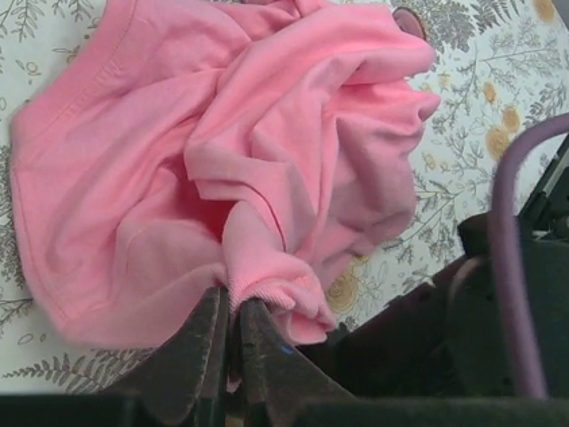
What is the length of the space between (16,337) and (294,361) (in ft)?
0.79

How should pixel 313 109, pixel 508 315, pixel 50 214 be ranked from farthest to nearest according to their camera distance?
pixel 313 109 > pixel 50 214 > pixel 508 315

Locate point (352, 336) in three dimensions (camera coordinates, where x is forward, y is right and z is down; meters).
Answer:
(0.265, 0.034, 0.061)

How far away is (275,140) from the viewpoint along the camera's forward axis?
0.990ft

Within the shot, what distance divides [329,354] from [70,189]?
173 mm

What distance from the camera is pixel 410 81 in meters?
0.50

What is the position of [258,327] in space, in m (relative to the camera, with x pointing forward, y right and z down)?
(0.110, -0.006, 0.024)

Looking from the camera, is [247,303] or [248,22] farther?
[248,22]

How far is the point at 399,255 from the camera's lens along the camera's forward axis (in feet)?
1.47

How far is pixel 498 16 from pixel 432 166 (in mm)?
221

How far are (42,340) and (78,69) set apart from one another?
15.9 centimetres

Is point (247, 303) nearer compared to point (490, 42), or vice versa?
point (247, 303)

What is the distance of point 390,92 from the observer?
374 mm

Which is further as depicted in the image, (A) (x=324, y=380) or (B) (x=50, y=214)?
(B) (x=50, y=214)

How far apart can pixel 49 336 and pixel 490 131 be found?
45.5 centimetres

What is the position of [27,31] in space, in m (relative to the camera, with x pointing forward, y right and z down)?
(0.312, -0.156, -0.111)

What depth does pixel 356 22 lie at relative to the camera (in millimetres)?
374

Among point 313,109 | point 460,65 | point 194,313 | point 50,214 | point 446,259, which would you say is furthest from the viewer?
point 460,65

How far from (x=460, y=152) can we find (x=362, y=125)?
0.21m

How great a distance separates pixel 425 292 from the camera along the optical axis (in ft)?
0.82

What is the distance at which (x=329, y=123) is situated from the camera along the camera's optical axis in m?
0.34

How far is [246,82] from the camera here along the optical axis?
32.4cm

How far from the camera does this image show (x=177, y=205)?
307 millimetres
